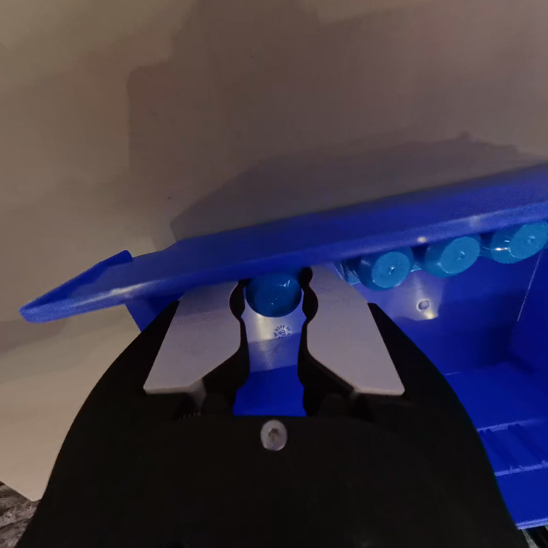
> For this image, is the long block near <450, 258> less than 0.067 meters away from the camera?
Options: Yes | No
No
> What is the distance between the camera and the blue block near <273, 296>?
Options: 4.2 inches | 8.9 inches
4.2 inches
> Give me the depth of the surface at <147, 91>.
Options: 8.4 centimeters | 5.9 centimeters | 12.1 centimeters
12.1 centimeters
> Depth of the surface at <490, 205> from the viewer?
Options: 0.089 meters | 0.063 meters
0.063 meters
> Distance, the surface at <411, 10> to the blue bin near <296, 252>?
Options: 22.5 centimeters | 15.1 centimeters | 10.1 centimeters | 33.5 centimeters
15.1 centimeters
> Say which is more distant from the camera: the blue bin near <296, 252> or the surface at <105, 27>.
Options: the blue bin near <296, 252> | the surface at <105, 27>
the surface at <105, 27>
